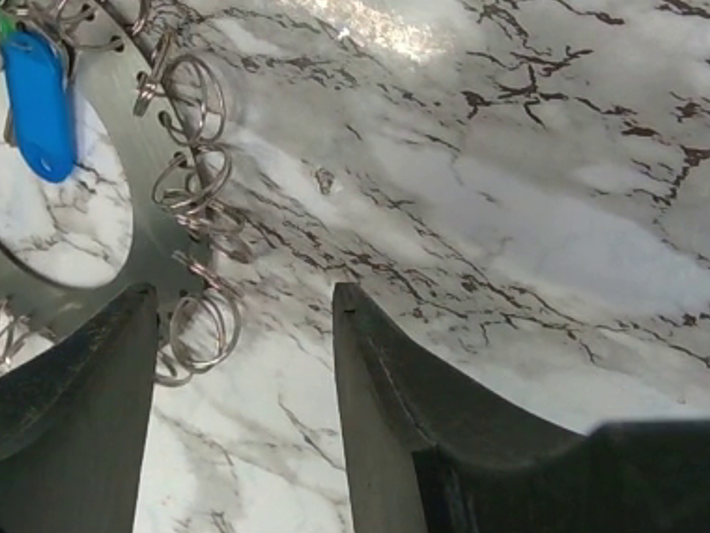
> How far does point (32, 309) lie from the point of view of this shot (inches)?
10.2
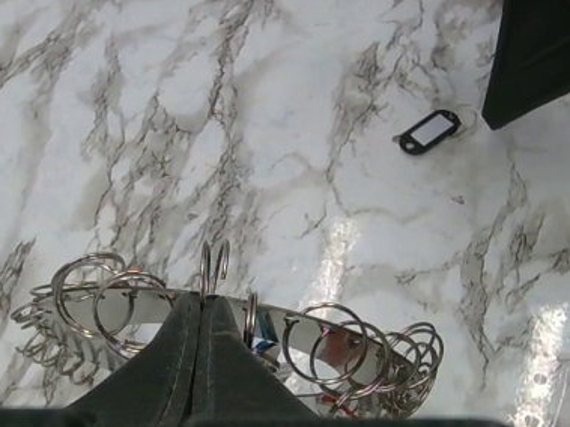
> How far does point (66, 235) lie from the point of view of this shot (inches)?
16.3
